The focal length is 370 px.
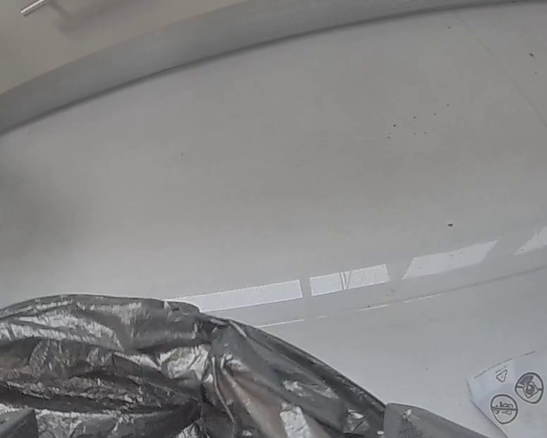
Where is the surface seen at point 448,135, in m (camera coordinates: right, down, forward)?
(0.217, -0.101, 0.436)

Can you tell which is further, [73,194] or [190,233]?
[73,194]

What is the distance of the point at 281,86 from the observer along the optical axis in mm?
530

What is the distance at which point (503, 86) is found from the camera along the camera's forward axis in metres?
0.463

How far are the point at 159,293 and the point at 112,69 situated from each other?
421mm

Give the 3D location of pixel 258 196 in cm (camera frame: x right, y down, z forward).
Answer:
(-1.7, -2.7, 43.6)

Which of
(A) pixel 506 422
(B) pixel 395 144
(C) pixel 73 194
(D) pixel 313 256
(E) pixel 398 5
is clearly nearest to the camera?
(A) pixel 506 422

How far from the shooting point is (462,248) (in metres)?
0.363

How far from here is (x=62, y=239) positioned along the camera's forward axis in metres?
0.453

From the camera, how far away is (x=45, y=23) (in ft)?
1.395

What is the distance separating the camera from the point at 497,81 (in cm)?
47.1

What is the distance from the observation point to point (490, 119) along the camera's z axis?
439 mm

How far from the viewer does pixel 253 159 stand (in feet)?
1.530

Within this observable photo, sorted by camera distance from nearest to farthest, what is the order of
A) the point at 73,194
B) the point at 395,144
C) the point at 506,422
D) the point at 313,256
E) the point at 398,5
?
1. the point at 506,422
2. the point at 313,256
3. the point at 395,144
4. the point at 73,194
5. the point at 398,5

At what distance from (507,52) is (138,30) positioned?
0.551m

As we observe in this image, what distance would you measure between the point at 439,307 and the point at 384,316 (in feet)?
0.175

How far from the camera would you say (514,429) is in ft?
0.874

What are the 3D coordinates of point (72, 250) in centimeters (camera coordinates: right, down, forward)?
(-26.5, 4.1, 44.0)

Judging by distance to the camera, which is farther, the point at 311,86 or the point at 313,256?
the point at 311,86

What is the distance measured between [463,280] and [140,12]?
51.6 cm

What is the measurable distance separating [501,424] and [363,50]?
20.11 inches

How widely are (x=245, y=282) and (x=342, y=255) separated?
0.104 meters
